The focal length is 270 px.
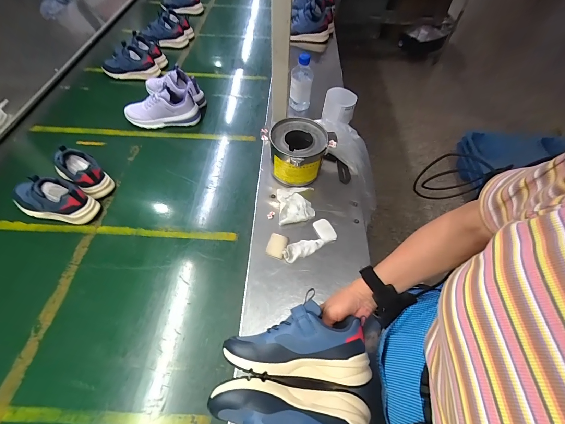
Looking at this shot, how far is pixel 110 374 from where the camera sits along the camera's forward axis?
0.47 m

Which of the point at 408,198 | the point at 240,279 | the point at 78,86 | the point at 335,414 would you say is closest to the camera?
the point at 335,414

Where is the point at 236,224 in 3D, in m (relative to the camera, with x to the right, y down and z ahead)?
(-0.112, 0.031, 0.645)

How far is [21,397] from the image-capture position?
442mm

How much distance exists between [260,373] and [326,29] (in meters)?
1.28

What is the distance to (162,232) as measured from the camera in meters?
0.63

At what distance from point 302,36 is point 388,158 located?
89.3 cm

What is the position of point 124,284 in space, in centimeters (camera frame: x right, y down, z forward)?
(-33.0, 15.2, 55.6)

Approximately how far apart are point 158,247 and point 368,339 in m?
0.49

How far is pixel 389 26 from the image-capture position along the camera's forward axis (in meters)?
2.27

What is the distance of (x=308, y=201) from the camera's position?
662mm

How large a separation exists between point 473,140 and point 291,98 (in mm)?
1273

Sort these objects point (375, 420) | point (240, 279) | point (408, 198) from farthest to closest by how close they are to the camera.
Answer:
1. point (408, 198)
2. point (240, 279)
3. point (375, 420)

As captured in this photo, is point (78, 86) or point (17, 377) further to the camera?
point (78, 86)

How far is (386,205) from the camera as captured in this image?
58.78 inches

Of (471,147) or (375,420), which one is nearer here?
(375,420)

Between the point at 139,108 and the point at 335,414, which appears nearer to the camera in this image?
the point at 335,414

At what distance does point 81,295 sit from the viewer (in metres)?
0.54

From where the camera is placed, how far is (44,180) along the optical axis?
0.58 meters

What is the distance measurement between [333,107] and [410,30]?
217.6 cm

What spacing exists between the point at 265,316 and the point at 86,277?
393 millimetres

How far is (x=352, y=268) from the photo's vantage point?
0.57 m

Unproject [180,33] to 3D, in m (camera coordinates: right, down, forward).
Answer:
(-0.410, -0.714, 1.063)
